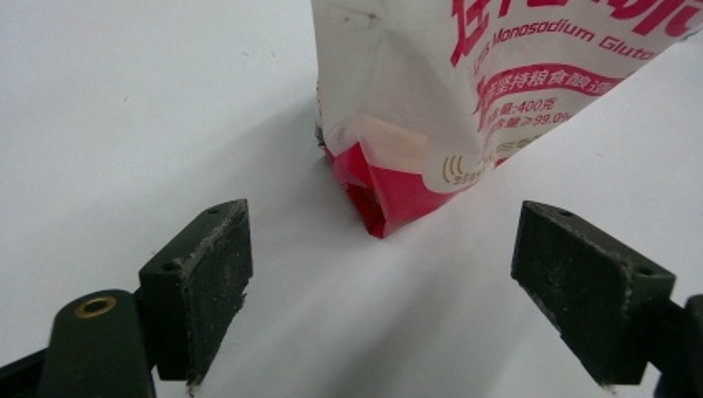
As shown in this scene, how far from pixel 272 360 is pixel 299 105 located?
13.0 cm

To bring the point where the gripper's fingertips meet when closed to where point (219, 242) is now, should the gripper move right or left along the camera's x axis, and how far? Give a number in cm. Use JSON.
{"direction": "left", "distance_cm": 3.9}

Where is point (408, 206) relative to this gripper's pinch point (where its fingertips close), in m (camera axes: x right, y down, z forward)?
(0.011, -0.005, 0.014)

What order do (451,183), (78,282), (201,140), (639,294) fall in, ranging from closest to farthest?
(639,294)
(451,183)
(78,282)
(201,140)

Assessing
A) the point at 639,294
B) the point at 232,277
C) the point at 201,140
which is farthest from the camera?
the point at 201,140

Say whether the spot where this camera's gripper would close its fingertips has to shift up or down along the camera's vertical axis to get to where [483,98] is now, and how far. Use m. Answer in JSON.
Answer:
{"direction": "up", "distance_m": 0.035}

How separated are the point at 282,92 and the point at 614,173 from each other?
0.603 feet

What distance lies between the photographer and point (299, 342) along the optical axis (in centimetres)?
13.4

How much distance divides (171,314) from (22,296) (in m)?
0.12

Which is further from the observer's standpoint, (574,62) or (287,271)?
(287,271)

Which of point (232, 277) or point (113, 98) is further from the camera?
point (113, 98)

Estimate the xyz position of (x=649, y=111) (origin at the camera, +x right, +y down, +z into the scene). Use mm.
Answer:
(179, -53, 215)

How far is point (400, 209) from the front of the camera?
0.13 m

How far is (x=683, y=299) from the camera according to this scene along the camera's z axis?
0.15m

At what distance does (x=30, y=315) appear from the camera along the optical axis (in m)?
0.13

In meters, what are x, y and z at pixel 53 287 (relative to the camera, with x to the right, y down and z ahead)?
(-0.117, 0.035, 0.140)

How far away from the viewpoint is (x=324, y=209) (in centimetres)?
16.5

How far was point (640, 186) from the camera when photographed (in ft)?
0.60

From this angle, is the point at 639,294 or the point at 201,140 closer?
the point at 639,294

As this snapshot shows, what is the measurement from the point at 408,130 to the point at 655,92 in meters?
0.23

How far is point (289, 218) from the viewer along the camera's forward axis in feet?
0.53

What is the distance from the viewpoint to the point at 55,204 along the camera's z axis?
6.32 inches

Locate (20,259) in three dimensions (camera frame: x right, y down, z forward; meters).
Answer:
(-0.135, 0.025, 0.146)

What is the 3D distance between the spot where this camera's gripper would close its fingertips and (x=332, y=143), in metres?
0.03

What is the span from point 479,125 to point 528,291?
0.05m

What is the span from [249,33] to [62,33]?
11.9 cm

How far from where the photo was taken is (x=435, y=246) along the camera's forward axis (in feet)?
0.52
